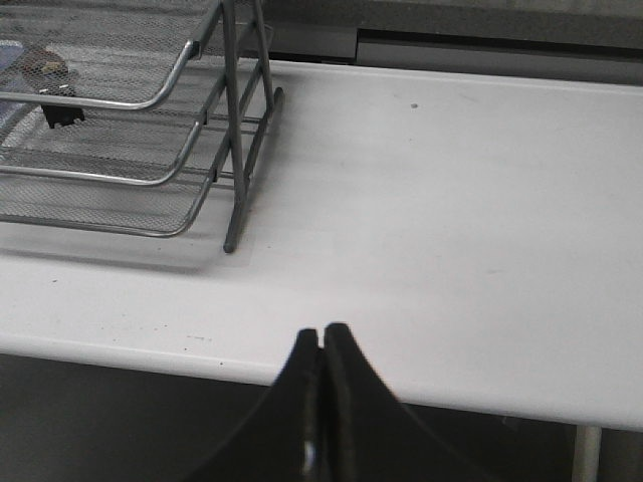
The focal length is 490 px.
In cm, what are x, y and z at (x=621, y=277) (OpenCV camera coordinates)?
(27.0, 4.3, 44.4)

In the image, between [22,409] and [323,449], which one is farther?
[22,409]

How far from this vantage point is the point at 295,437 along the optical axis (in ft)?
0.23

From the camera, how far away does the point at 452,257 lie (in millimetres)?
458

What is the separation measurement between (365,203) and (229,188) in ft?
0.47

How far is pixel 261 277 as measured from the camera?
1.442 feet

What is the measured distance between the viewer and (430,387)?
1.224ft

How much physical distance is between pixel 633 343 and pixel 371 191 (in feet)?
0.87

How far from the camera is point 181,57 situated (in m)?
0.34

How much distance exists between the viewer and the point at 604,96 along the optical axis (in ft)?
2.11

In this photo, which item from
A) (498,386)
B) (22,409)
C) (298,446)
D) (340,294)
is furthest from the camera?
(22,409)

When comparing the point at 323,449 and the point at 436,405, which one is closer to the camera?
the point at 323,449

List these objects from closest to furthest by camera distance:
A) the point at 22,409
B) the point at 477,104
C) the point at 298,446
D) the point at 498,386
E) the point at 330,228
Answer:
1. the point at 298,446
2. the point at 498,386
3. the point at 330,228
4. the point at 477,104
5. the point at 22,409

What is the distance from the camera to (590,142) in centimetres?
57.8

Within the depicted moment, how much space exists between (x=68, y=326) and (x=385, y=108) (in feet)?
1.40

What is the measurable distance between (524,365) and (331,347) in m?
0.34

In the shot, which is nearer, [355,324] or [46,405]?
[355,324]

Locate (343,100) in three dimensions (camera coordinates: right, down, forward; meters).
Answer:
(0.032, -0.164, 0.631)

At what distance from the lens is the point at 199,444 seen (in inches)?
41.01

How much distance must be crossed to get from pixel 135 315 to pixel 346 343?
13.84 inches

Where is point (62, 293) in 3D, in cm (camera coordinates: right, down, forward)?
(-21.8, 5.5, 42.6)

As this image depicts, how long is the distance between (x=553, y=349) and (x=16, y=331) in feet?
1.40

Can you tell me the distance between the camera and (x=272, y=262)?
452mm
